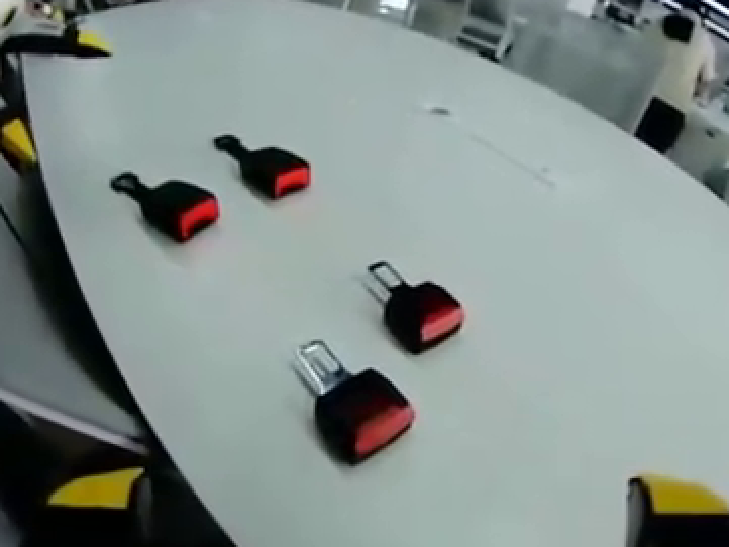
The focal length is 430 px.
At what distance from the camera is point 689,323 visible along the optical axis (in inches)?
15.68

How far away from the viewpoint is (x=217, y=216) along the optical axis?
0.373 metres

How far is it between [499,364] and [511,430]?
58 mm

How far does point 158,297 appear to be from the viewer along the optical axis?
1.008 feet

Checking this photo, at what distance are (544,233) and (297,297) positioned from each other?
301 mm

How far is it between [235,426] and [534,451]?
0.202 m

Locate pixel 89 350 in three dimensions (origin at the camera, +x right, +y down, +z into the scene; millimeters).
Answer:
(-207, 55, 270)

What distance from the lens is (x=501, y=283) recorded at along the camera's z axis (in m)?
0.386

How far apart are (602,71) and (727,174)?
1.959 metres

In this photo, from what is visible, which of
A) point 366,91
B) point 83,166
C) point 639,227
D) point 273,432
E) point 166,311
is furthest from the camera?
point 366,91

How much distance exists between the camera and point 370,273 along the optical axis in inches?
14.38

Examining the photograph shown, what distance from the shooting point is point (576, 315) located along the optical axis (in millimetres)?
372

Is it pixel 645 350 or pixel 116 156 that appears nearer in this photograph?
pixel 645 350

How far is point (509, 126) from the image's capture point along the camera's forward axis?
0.716 m

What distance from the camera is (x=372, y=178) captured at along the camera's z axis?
48.2 cm

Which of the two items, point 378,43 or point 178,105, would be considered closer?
point 178,105

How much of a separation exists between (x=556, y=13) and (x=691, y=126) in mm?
1993

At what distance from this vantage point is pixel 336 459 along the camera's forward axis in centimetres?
24.1

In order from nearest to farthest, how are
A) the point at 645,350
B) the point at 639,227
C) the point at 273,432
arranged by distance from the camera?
the point at 273,432 → the point at 645,350 → the point at 639,227

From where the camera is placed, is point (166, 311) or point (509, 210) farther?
point (509, 210)

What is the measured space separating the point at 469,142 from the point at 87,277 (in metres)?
0.537

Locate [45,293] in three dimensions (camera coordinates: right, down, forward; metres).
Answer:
(-0.281, 0.014, 0.299)

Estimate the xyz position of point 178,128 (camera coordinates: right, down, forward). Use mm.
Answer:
(-249, -198, 513)
